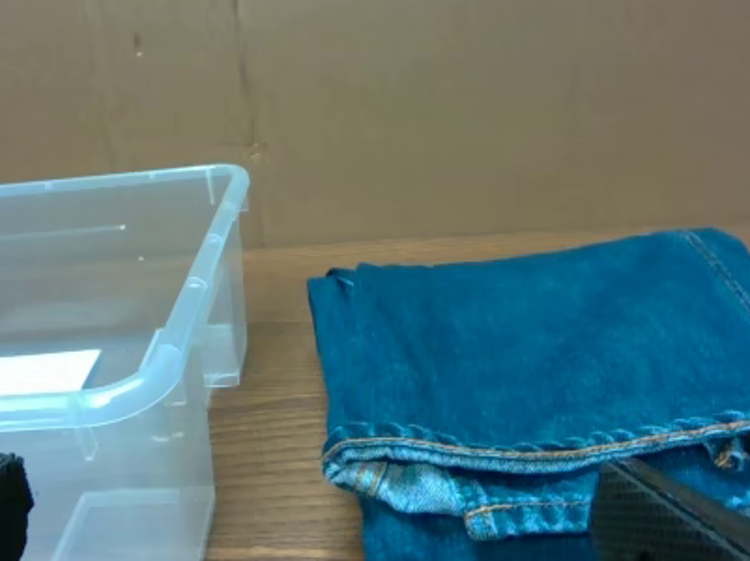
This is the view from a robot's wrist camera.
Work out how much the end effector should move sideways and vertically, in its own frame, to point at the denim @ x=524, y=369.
Shift 11.8 cm right and 12.0 cm down.

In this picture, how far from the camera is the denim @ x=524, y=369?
Depth: 33.6 cm.

